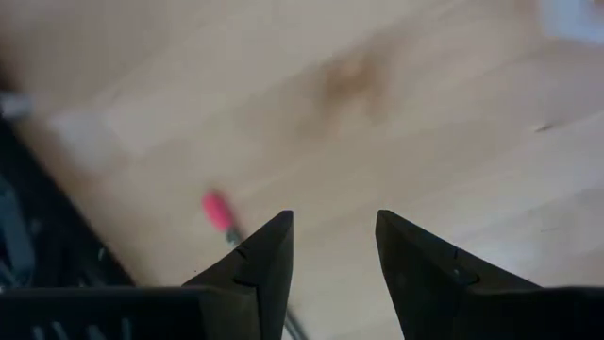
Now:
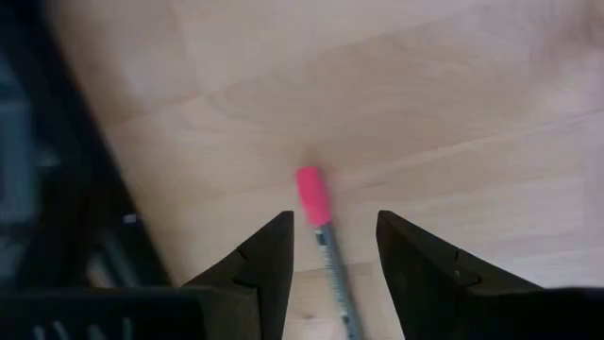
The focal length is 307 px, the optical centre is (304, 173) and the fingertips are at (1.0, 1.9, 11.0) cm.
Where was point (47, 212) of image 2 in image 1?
[40, 260]
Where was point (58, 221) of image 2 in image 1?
[49, 265]
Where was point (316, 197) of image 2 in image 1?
[220, 212]
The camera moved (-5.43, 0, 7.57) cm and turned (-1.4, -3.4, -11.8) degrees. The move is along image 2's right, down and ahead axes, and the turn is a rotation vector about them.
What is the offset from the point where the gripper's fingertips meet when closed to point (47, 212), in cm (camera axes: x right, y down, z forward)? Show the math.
Same point in image 1: (40, 260)
Lens distortion: small, but there's too little parallax to triangulate reliably
Depth by eye ≈ 13.3 cm
Right of the camera ≈ -11.3 cm
Down from the camera ≈ 1.7 cm
From the fingertips = (right, down, depth) - fingertips = (-11.3, 1.7, 13.3) - (1.0, 1.9, 11.0) = (-12.3, -0.2, 2.3) cm
Between the fingers? no
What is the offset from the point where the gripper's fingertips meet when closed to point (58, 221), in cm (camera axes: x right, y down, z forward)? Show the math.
Same point in image 1: (49, 265)
Lens distortion: small
Without the rotation = (49, 265) rotated by (1.4, 3.4, 11.8) degrees = (68, 204)
Disparity in y = 204 - 221 = -17 px
Pixels from centre = 204 - 173 = 31 px
Depth = (focal length · move down - pixels from centre · move ahead) / disparity = (307 · 0 - 31 · 7.57) / (-17) = (0 - 234.67) / (-17) = -234.67 / (-17) = 13.8 cm
Right of the camera = (x - centre x) · depth / focal length = (58 - 304) · 13.8 / 307 = -11.1 cm
Down from the camera = (y - centre y) · depth / focal length = (221 - 173) · 13.8 / 307 = 2.2 cm
From the fingertips = (right, down, depth) - fingertips = (-11.1, 2.2, 13.8) - (1.0, 1.9, 11.0) = (-12.1, 0.3, 2.8) cm
Between the fingers? no
